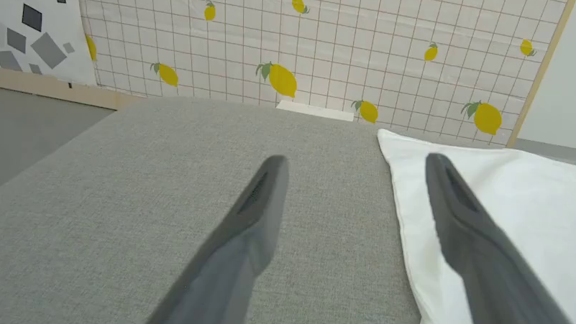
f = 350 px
How much distance separates the camera from the surface at x=23, y=126? Report lengths in centimetres. Number only.
115.5
Which one's nearer, the surface at x=398, y=228 or the surface at x=523, y=44?
surface at x=398, y=228
Find which of the surface at x=265, y=286 and the surface at x=412, y=94 lies farther from the camera.
surface at x=412, y=94
From where the camera is, is the surface at x=329, y=96 the more distant one compared to the surface at x=464, y=66? Return a boolean.
True
What is the distance between the surface at x=523, y=44 and the surface at x=464, y=66, measured point to point? Report lengths in centimetres. Number only.
15.4
Compute the norm of the vector from the surface at x=329, y=96 to the surface at x=398, y=228. Report lengths in centimetres. Number only.
75.0
Can you measure the surface at x=265, y=286 to the surface at x=23, y=126? Report lengths in centimetres. Number only.
119.3
